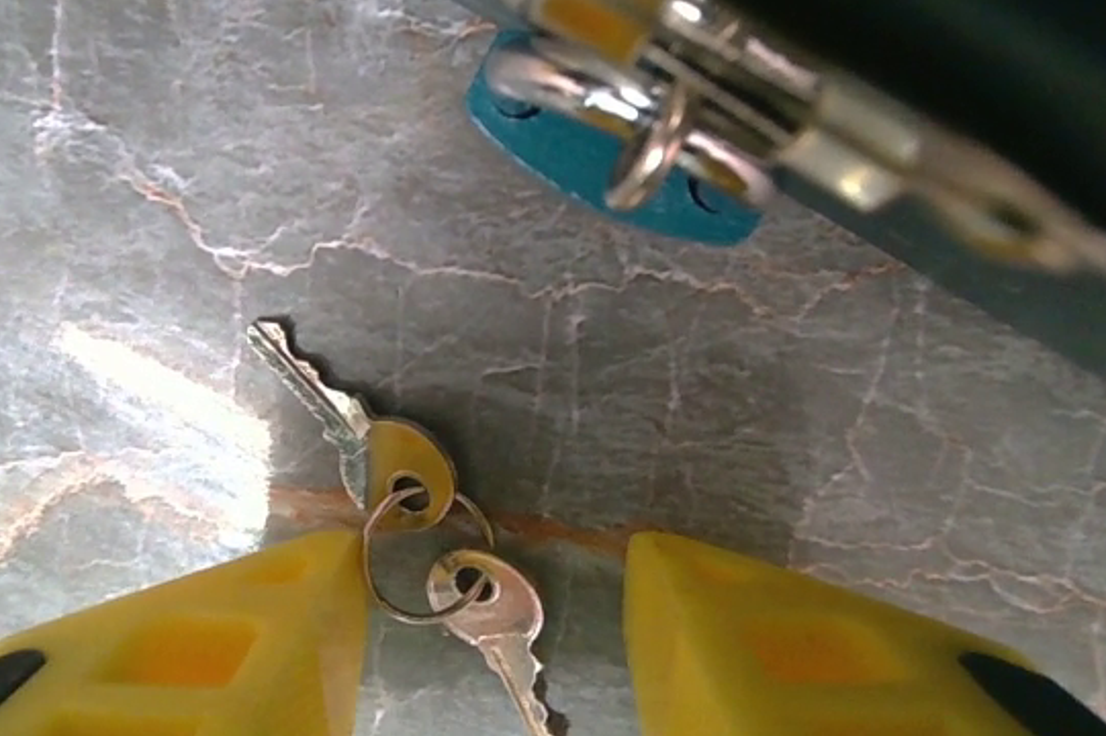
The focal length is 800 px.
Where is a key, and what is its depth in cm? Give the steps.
Location: (389, 452)
Edge pixels: (249, 326), (442, 518)
Size in the image = √((442 - 249)² + (518 - 326)²) = 272 px
True size ≈ 3.1 cm
Depth = focal length × true size / size in the image = 800 × 3.1 / 272 = 9.1 cm
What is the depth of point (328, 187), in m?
0.089
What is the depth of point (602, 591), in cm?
9.3
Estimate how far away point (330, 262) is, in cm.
9.0
